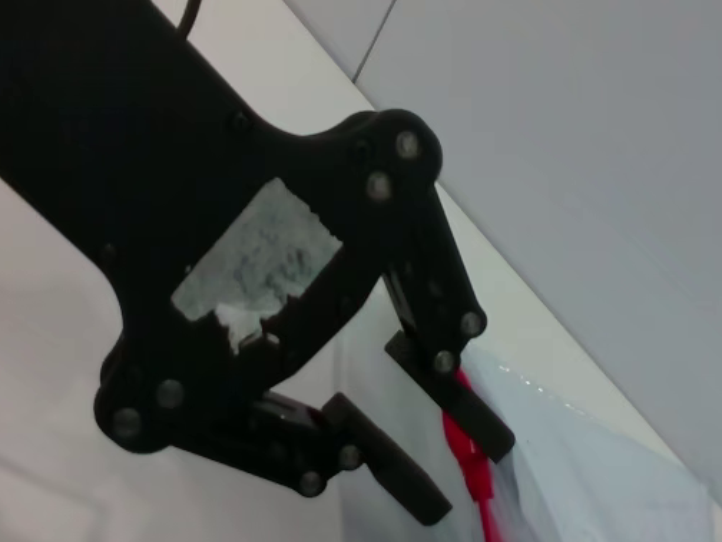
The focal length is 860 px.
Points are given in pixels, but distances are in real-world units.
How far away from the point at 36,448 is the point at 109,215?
0.641 feet

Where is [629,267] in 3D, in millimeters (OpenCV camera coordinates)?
(136, -2, 444)

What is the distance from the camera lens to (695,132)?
0.404 metres

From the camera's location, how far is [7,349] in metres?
0.310

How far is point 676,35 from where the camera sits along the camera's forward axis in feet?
1.320

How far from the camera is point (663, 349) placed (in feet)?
1.437

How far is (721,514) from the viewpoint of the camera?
42.4cm

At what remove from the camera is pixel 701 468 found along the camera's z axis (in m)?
0.433

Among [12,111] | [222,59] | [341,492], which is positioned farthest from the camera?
[222,59]

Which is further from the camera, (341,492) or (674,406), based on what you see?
(674,406)

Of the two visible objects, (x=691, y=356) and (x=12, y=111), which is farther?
(x=691, y=356)

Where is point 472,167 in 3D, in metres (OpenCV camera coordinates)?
(0.066, -0.061, 0.517)

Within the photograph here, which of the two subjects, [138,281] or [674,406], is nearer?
[138,281]

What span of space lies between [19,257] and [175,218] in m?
0.248

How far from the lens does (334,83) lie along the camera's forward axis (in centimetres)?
56.5

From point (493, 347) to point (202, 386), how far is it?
320mm

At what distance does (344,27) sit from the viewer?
0.583m

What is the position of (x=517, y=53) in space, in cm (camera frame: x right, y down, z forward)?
(8.4, -11.7, 47.5)

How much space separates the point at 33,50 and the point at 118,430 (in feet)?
0.183

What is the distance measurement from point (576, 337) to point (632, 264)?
57 millimetres

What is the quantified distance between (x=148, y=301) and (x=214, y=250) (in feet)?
0.040

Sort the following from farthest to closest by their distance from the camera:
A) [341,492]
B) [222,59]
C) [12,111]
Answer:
[222,59] > [341,492] > [12,111]

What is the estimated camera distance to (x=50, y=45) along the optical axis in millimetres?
111
